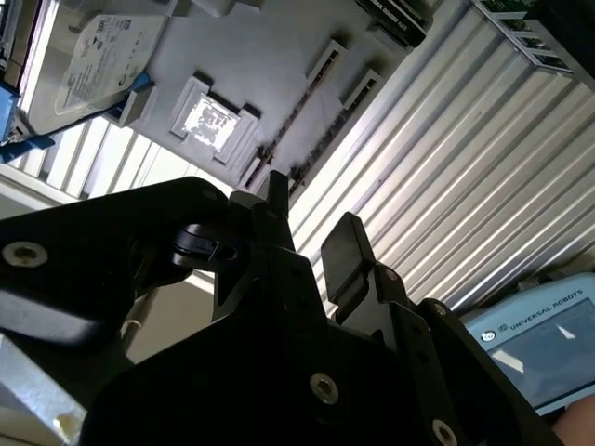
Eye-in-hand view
The range from the camera to the spot at (239, 111) is 310 mm.
The depth of the spot at (32, 163) is 350 mm.
The distance between the camera and the spot at (200, 200) comes out to 101 mm.
With the spot at (385, 339) set to zero depth, the spot at (133, 48) sits at 159 mm.
Along the camera's viewing axis, the spot at (499, 15) is 261 mm out.
